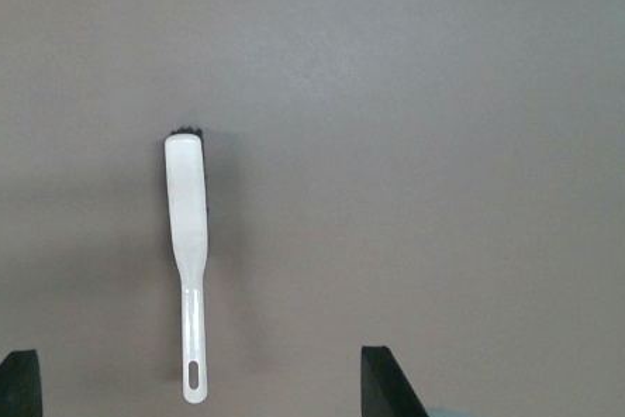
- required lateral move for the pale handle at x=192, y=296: left
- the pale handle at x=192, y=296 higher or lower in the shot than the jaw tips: higher
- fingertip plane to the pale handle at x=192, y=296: 38.8 centimeters
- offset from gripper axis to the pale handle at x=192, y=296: left 3.2 centimeters, down 12.8 centimeters
